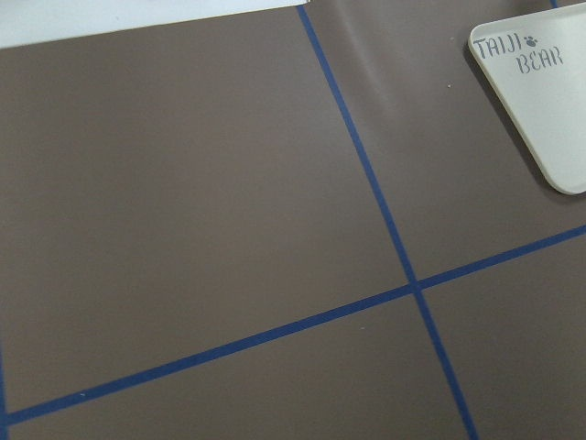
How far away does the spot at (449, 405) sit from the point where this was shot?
425mm.
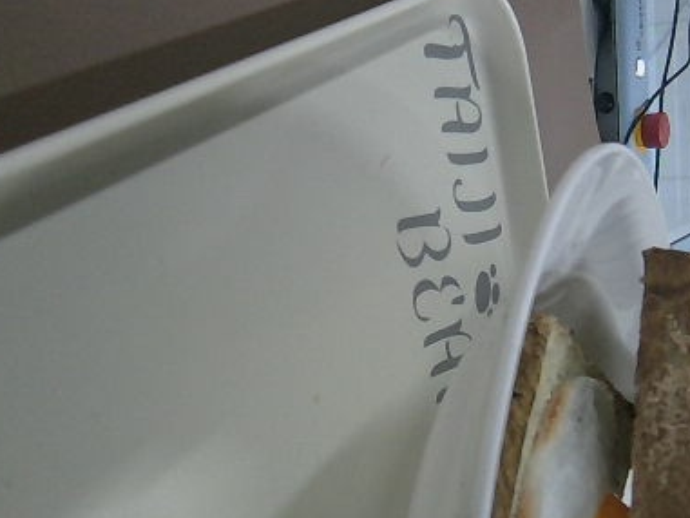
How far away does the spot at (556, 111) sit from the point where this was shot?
355mm.
